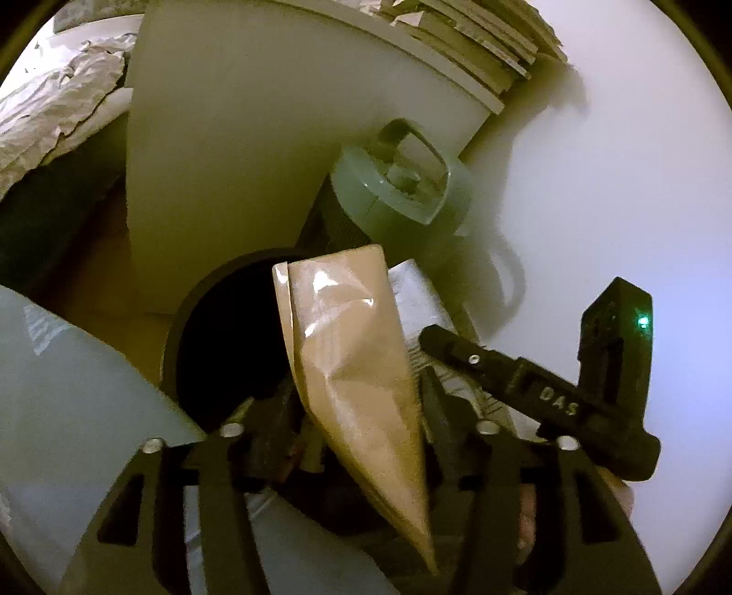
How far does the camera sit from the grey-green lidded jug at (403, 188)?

Around 11.5 in.

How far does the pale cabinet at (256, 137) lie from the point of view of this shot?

Around 13.6 in.

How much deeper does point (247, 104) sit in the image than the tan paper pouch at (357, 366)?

Around 7.7 in.

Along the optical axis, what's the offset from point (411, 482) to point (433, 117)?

Around 11.2 in.

